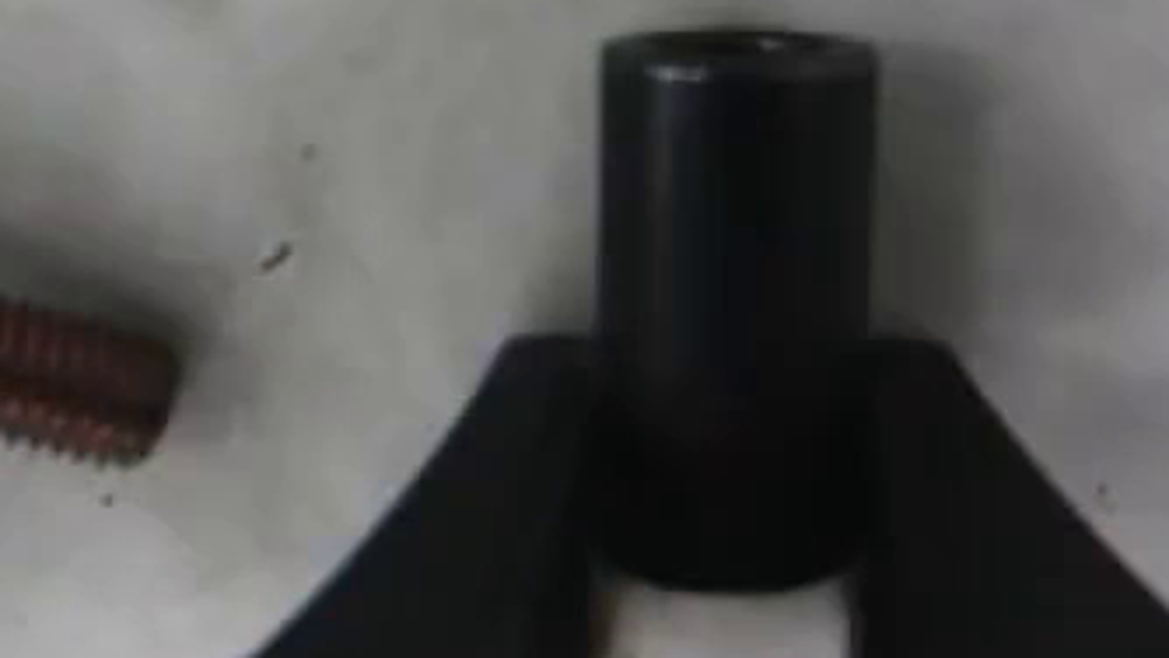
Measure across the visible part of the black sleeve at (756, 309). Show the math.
Physical size ≈ 1.7 cm
Opposite edges: (596, 307), (869, 311)
Size in the image = √((869 - 596)² + (311 - 307)²) = 273 px
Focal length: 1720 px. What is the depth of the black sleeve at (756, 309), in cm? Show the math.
Depth = focal length · physical size / size in the image = 1720 · 1.7 / 273 = 10.7 cm
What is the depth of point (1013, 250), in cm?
12.0
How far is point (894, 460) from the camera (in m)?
0.105
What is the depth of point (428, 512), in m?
0.097
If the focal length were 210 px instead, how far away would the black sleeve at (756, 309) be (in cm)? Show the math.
Depth = focal length · physical size / size in the image = 210 · 1.7 / 273 = 1.3 cm
